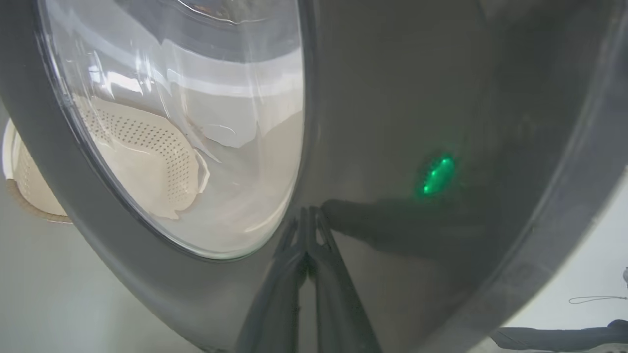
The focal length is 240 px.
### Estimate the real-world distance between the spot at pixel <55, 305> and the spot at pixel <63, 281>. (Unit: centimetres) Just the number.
3.8

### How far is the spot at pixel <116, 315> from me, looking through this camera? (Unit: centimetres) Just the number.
42.9

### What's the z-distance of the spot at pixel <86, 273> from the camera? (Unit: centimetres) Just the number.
42.3

